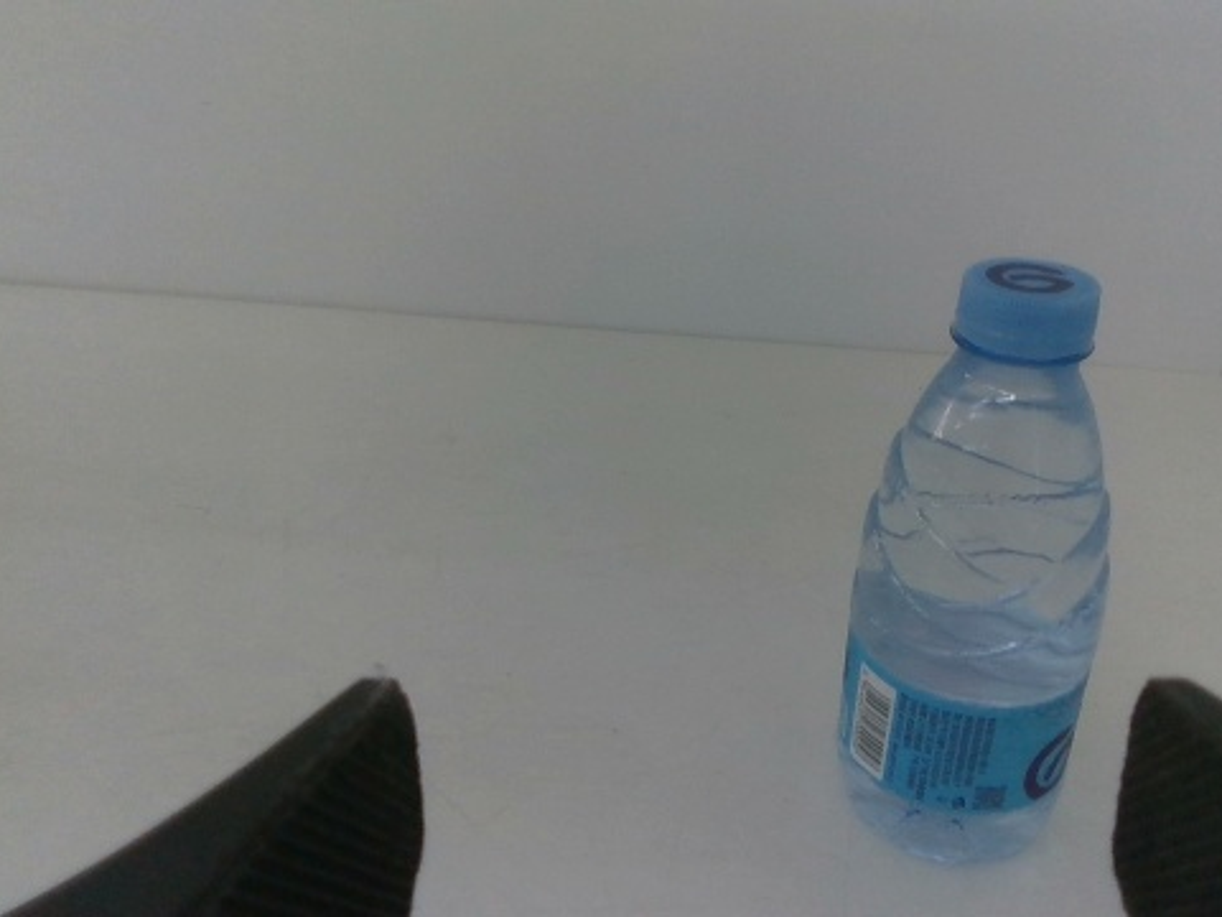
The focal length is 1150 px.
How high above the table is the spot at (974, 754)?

Its height is 49 millimeters.

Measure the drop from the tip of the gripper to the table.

I'd estimate 165 millimeters.

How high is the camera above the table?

It's 250 millimeters up.

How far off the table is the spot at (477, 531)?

It's 0 millimeters up.

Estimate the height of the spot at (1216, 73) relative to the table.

Its height is 153 millimeters.

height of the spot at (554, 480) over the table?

Its height is 0 millimeters.

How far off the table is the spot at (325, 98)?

Its height is 107 millimeters.

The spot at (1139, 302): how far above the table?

Its height is 37 millimeters.

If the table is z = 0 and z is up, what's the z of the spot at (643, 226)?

Its height is 54 millimeters.

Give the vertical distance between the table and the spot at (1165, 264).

It's 59 millimeters up.

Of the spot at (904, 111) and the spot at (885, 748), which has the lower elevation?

It's the spot at (885, 748).

